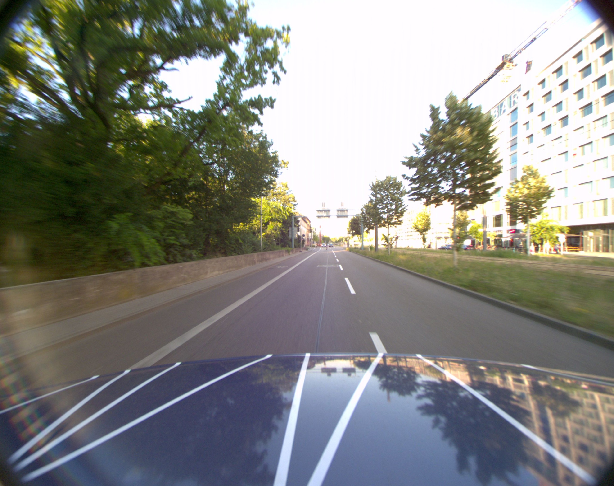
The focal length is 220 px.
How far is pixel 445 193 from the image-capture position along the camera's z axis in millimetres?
9353

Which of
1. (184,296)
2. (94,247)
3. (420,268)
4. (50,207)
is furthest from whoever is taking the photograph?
(420,268)

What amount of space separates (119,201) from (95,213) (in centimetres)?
74

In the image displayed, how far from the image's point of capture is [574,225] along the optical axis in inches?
1357

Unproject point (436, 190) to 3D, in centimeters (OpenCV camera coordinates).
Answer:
(597, -256, 1005)

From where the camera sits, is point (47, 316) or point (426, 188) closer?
point (47, 316)

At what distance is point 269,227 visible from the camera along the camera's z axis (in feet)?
88.5

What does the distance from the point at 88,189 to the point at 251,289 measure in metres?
5.48

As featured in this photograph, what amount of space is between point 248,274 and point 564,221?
49463 mm

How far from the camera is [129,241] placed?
624cm

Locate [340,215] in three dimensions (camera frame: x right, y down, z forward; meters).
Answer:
(5.13, -4.67, 34.17)

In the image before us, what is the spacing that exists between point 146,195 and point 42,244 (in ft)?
13.7

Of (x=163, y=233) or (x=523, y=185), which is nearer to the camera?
(x=163, y=233)

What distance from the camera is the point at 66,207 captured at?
5.99 meters

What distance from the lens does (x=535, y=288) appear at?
6206mm

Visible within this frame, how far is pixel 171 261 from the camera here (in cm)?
890

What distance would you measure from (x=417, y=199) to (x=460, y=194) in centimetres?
192

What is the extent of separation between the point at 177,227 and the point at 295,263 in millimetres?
10341

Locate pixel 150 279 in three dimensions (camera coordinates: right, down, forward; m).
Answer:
(-4.70, 1.02, 6.42)

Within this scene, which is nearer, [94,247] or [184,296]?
[94,247]

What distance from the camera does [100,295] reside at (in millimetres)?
5028

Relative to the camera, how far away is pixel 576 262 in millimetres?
13275

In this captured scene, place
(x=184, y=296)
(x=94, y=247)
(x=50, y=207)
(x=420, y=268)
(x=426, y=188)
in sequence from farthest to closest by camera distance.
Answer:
(x=420, y=268), (x=426, y=188), (x=184, y=296), (x=94, y=247), (x=50, y=207)
